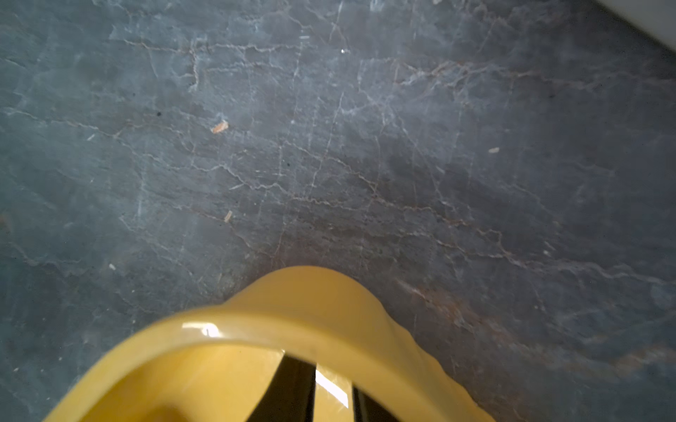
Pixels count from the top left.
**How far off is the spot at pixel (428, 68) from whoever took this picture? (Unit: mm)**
98 mm.

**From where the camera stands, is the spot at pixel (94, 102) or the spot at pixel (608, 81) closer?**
The spot at pixel (608, 81).

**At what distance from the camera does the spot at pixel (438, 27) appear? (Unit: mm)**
97 mm.

